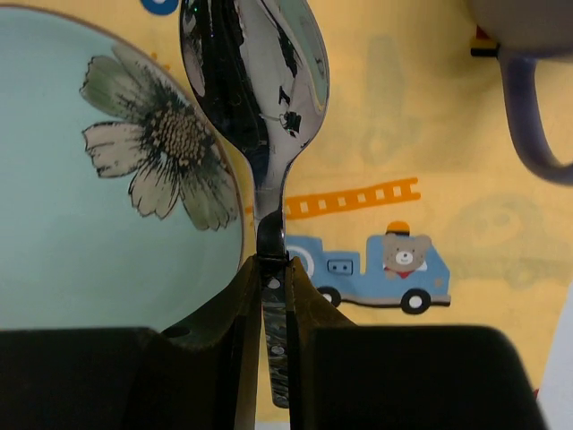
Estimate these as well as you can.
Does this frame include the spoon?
yes
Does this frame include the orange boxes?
no
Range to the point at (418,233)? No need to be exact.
8 in
